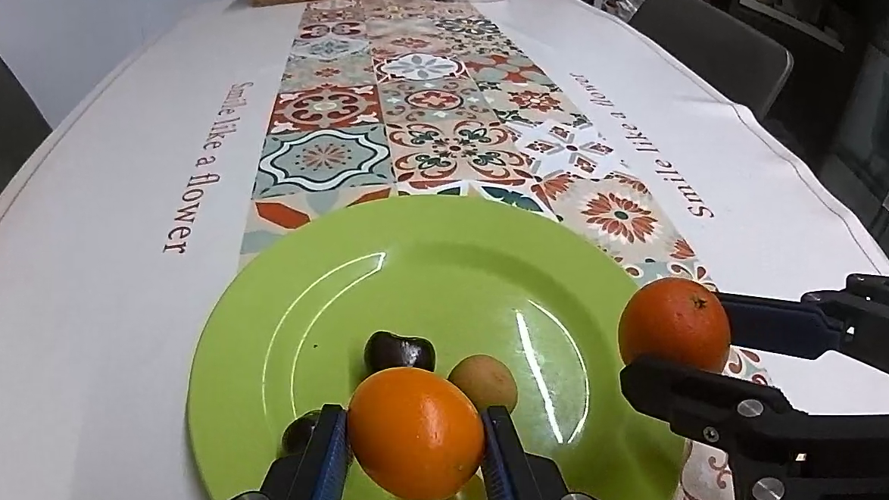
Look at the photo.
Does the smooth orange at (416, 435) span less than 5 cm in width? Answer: yes
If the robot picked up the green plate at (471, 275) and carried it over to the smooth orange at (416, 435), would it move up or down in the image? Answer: down
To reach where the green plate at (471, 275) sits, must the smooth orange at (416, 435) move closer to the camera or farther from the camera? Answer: farther
